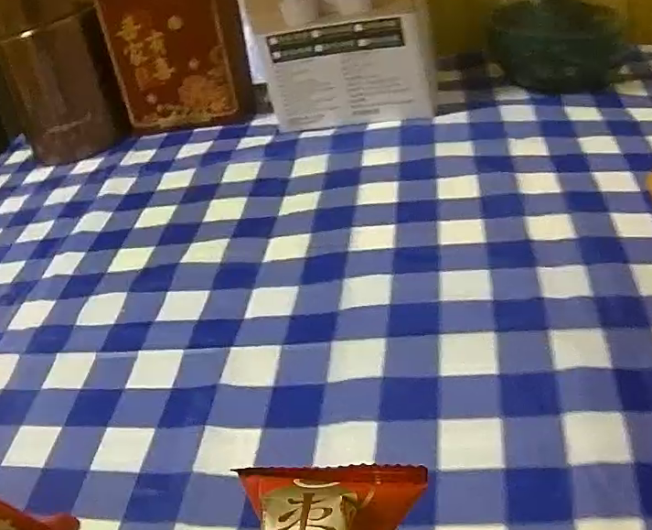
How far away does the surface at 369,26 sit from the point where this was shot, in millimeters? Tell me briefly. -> From where the picture was taken, the surface at 369,26 is about 518 millimeters away.
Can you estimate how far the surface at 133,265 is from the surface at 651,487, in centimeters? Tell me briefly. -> The distance separating the surface at 651,487 and the surface at 133,265 is roughly 34.3 centimeters.
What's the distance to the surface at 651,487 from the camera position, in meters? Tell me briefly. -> In camera coordinates, the surface at 651,487 has a depth of 0.241 meters.
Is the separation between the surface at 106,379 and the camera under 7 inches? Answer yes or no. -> No.
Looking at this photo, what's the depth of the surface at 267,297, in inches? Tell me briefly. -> From the viewpoint of this photo, the surface at 267,297 is 15.5 inches away.
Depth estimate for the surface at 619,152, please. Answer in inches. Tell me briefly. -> The camera is separated from the surface at 619,152 by 18.4 inches.
